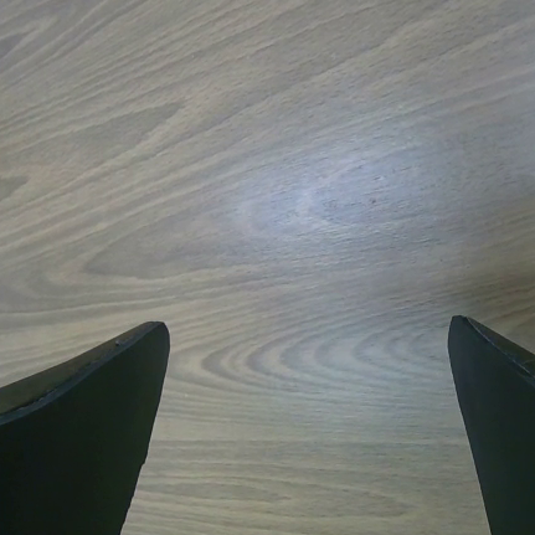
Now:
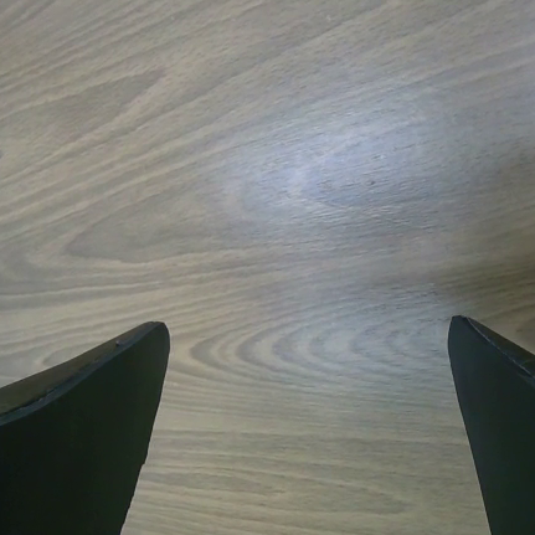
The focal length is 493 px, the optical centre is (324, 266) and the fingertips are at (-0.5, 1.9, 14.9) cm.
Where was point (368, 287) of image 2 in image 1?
[370, 297]
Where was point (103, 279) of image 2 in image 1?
[120, 295]
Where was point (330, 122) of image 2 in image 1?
[335, 147]
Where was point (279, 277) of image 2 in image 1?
[287, 290]
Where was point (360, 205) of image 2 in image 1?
[362, 222]
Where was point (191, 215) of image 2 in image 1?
[205, 233]
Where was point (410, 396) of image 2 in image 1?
[409, 400]
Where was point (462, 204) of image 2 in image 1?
[454, 219]
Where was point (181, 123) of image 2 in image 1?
[198, 149]
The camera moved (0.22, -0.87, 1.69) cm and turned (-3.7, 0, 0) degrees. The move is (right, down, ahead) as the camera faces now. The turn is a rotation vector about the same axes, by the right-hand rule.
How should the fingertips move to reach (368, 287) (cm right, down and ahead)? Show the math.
Same point in image 1: (370, 297)
Lens distortion: small
Without the rotation = (370, 297) rotated by (3.7, 0, 0) degrees = (370, 265)
Disparity in y = 265 - 287 = -22 px
Pixels from centre = 265 - 266 = -1 px
Depth = (focal length * move down - pixels from centre * move ahead) / disparity = (493 * (-0.87) - (-1) * 1.69) / (-22) = (-428.91 - (-1.69)) / (-22) = -427.22 / (-22) = 19.4 cm
Right of the camera = (x - centre x) * depth / focal length = (368 - 324) * 19.4 / 493 = 1.7 cm
Down from the camera = (y - centre y) * depth / focal length = (287 - 266) * 19.4 / 493 = 0.8 cm
Offset = (right, down, depth) - fingertips = (1.7, 0.8, 19.4) - (-0.5, 1.9, 14.9) = (2.2, -1.1, 4.5) cm
Would closing now pinch that exact spot? no
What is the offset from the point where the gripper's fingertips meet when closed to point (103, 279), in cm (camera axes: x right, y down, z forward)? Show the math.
Same point in image 1: (120, 295)
Lens distortion: small
Without the rotation = (120, 295) rotated by (3.7, 0, 0) degrees = (120, 263)
Disparity in x = 120 - 103 = 17 px
Pixels from centre = 120 - 324 = -204 px
Depth = (focal length * move right - pixels from centre * move ahead) / disparity = (493 * 0.22 - (-204) * 1.69) / 17 = (108.46 - (-344.76)) / 17 = 453.22 / 17 = 26.7 cm
Right of the camera = (x - centre x) * depth / focal length = (103 - 324) * 26.7 / 493 = -12.0 cm
Down from the camera = (y - centre y) * depth / focal length = (279 - 266) * 26.7 / 493 = 0.7 cm
Offset = (right, down, depth) - fingertips = (-12.0, 0.7, 26.7) - (-0.5, 1.9, 14.9) = (-11.5, -1.2, 11.8) cm
Would closing now pinch that exact spot? no
